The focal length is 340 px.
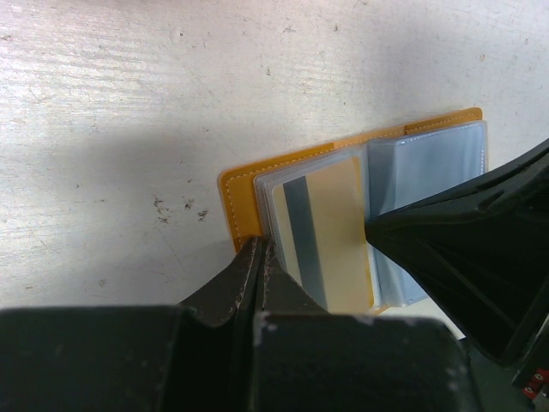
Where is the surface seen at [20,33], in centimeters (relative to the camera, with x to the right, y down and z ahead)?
(-7.8, -5.5, 10.4)

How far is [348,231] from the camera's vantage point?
0.166m

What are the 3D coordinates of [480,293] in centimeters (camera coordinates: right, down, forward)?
(7.6, 3.1, 12.1)

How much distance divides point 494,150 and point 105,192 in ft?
0.757

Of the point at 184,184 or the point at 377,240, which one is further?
the point at 377,240

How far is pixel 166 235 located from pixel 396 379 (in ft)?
0.394

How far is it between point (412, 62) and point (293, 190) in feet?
0.321

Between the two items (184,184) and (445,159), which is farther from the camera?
(445,159)

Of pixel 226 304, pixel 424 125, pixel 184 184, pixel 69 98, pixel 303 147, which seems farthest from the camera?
pixel 424 125

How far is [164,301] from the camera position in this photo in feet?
0.466

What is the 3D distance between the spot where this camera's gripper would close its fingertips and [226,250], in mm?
16

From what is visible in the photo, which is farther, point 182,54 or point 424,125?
point 424,125

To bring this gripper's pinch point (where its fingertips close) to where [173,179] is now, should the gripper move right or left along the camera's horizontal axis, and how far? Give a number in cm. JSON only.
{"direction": "left", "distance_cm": 3.4}

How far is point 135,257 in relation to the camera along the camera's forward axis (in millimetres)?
133

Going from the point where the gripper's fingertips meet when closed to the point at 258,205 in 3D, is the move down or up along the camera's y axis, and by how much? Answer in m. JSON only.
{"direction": "up", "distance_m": 0.019}

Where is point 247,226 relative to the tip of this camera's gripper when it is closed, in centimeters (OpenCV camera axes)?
(-0.6, -1.0, 0.0)

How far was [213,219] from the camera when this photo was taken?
144mm

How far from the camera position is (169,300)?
0.143 m

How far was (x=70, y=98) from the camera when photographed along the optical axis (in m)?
0.113

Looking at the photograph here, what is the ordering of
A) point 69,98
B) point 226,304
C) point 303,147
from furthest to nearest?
point 303,147, point 69,98, point 226,304

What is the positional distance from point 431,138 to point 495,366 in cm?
22.9

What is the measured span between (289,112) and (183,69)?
0.158 feet

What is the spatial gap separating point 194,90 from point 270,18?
4.4 cm

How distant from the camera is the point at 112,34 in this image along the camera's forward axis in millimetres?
114

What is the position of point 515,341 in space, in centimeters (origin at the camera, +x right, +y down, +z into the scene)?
(8.1, 4.4, 11.1)

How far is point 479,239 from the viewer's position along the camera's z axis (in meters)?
0.118

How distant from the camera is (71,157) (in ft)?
0.382
